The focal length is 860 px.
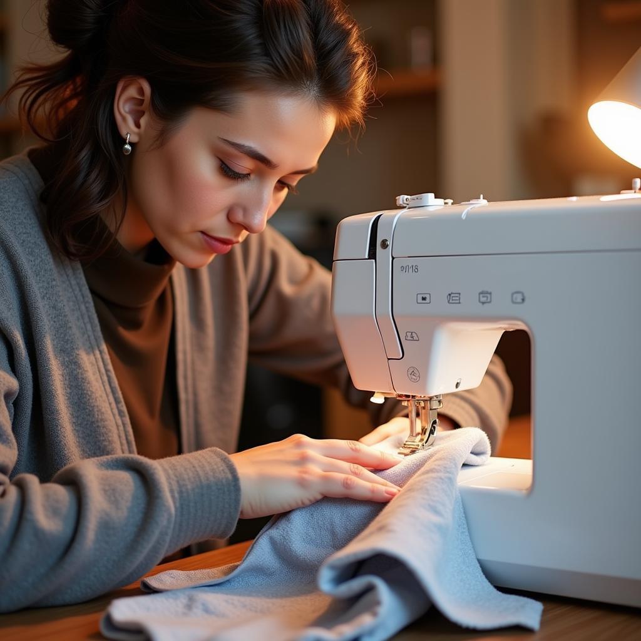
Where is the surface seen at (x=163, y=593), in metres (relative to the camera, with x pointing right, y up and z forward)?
(-0.16, -0.28, 0.88)

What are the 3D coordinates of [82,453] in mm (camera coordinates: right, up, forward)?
(-348, -195, 1267)

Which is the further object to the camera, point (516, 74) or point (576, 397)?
point (516, 74)

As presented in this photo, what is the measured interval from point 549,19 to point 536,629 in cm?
286

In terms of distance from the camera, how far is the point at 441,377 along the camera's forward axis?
1.05 metres

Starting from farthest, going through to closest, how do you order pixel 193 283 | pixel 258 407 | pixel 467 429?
pixel 258 407 > pixel 193 283 > pixel 467 429

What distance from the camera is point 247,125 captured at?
1.17 meters

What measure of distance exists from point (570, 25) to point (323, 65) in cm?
244

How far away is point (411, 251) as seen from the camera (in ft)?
3.32

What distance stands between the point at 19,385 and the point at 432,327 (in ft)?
1.89

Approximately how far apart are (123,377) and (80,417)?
0.59 ft

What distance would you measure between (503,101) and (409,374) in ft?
7.17

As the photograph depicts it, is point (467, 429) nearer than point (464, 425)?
Yes

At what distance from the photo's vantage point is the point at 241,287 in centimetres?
167

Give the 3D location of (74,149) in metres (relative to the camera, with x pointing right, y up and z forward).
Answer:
(-0.37, 0.25, 1.28)

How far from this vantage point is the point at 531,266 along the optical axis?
3.04 feet

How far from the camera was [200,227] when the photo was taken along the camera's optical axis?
127 cm

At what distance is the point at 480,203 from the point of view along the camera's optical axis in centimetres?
100

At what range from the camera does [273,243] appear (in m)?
1.78

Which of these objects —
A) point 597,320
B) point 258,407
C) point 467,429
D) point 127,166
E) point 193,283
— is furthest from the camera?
point 258,407

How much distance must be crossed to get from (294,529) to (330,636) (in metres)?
0.24

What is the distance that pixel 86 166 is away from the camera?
1.28 m
